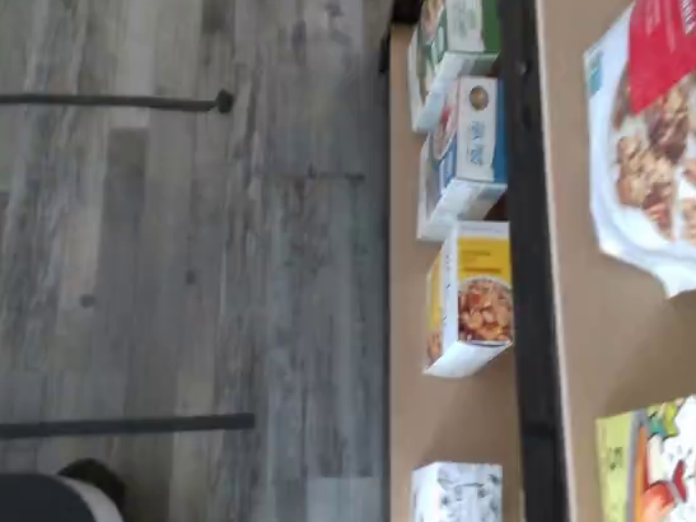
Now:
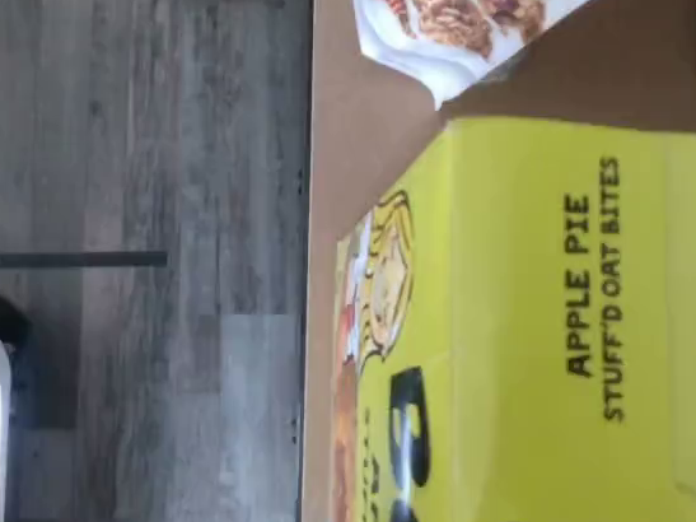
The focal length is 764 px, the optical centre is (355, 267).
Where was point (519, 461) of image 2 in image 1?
out of view
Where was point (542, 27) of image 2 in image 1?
out of view
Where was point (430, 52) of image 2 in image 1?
[683, 252]
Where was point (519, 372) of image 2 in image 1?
out of view
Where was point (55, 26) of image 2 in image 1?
[155, 203]
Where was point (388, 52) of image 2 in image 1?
[634, 250]
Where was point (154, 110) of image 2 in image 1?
[245, 278]
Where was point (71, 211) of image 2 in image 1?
[164, 376]
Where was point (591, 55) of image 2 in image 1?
out of view
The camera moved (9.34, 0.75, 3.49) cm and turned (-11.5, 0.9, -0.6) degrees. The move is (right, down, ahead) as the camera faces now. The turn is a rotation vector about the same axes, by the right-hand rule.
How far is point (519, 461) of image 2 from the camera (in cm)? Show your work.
In image 1: out of view, so can't triangulate
Depth ~ 11.3 cm
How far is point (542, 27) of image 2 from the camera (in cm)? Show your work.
In image 1: out of view, so can't triangulate
Depth ~ 19.4 cm
